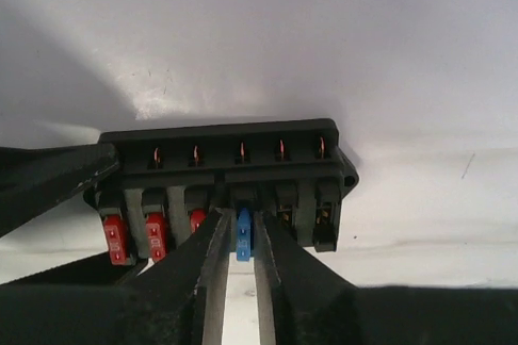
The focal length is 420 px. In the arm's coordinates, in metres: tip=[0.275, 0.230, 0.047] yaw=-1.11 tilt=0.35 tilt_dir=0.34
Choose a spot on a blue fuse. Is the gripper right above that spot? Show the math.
Blue fuse: pixel (244, 217)
Where the gripper would land: (233, 218)
Gap right in the picture ≈ 0.004 m
Gap up in the picture ≈ 0.001 m
Picture right, in the arm's axes = (cos(yaw), sin(yaw)) = (cos(-1.11), sin(-1.11)) = (0.445, -0.896)
Picture up, in the arm's axes = (-sin(yaw), cos(yaw)) = (0.896, 0.445)
Move = gap right × picture right + gap up × picture up = 0.004 × (0.445, -0.896) + 0.001 × (0.896, 0.445) = (0.003, -0.003) m
Target = tip + move = (0.275, 0.230) + (0.003, -0.003) = (0.278, 0.227) m
Length of the move = √(0.003² + (-0.003)²) = 0.004 m
Lined up (within 0.02 m)? 0.004 < 0.02, so yes
